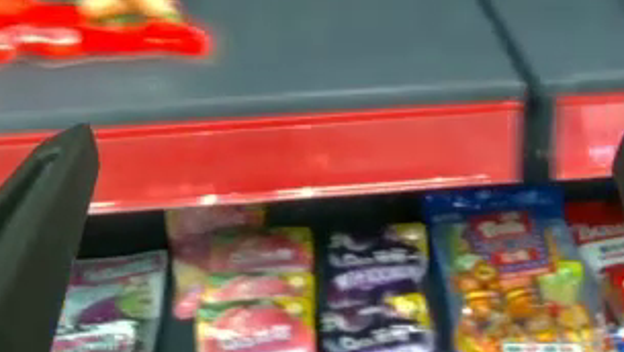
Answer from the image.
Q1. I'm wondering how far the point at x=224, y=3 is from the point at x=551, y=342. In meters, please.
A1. Around 0.475 m.

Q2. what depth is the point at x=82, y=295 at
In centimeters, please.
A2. It's about 72.8 cm away.

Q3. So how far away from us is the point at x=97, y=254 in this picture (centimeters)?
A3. Approximately 78.3 cm.

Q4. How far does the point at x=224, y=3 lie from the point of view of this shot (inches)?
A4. Estimated at 15.3 in.

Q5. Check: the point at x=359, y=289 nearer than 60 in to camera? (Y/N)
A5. Y

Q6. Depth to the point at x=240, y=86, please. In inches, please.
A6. 12.9 in.

